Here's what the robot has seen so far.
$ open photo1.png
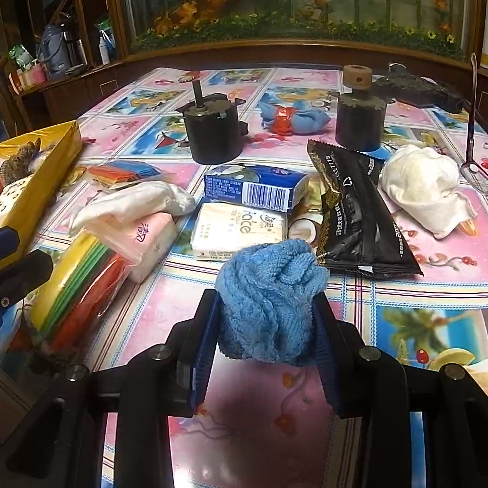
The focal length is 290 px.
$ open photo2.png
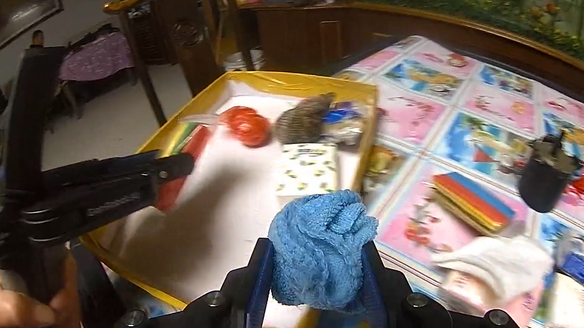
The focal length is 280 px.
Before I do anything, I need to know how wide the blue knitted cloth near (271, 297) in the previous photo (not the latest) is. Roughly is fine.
~36 mm
